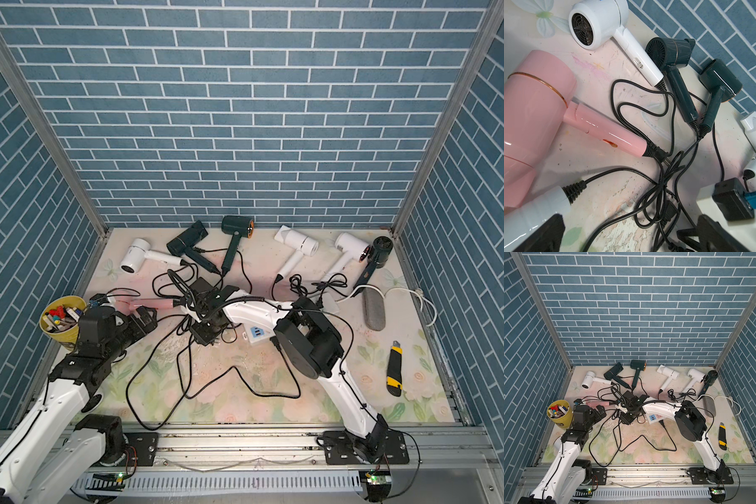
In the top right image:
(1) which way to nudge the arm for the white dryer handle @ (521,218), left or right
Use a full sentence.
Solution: Measured against the claw, the white dryer handle @ (521,218) lies left.
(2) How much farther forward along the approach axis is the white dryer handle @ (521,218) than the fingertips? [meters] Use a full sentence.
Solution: Counting only the direction the gripper points, the white dryer handle @ (521,218) is ahead of the jaw tips by 0.026 m.
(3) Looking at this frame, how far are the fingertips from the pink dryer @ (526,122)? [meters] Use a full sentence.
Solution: The pink dryer @ (526,122) is located 0.132 m from the end effector's fingertips.
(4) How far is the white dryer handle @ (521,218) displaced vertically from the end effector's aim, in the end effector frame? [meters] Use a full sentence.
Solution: In the end effector frame, the vertical misalignment between the approach axis and the white dryer handle @ (521,218) is 0.041 m down.
